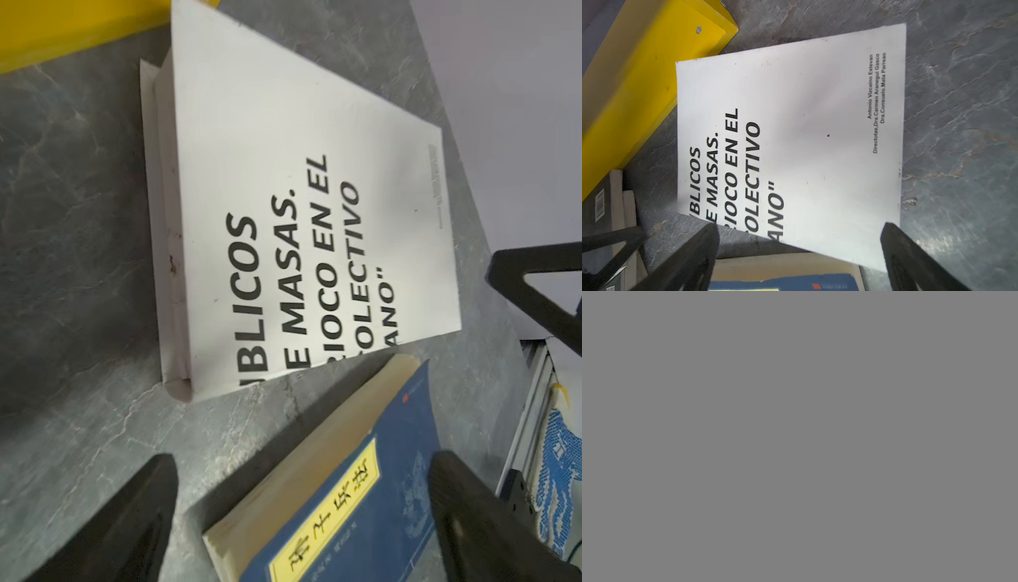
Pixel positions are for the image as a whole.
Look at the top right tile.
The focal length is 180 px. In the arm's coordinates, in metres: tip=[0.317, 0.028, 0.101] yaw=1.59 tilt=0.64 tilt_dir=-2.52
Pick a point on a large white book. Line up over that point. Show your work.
Large white book: at (804, 116)
Going straight down, the gripper lands at: (820, 204)
Offset right in the image ≈ -0.012 m
Offset up in the image ≈ 0.064 m
Image right, in the arm's axes = (cos(yaw), sin(yaw)) = (cos(1.59), sin(1.59)) = (-0.019, 1.000)
Image up, in the arm's axes = (-sin(yaw), cos(yaw)) = (-1.000, -0.019)
Move = offset right × image right + offset up × image up = -0.012 × (-0.019, 1.000) + 0.064 × (-1.000, -0.019) = (-0.064, -0.013) m
Goal = tip + move = (0.317, 0.028) + (-0.064, -0.013) = (0.253, 0.015) m
Length of the move = √((-0.064)² + (-0.013)²) = 0.065 m
Lined up to begin with (within 0.02 m)? 0.065 ≥ 0.02, so no
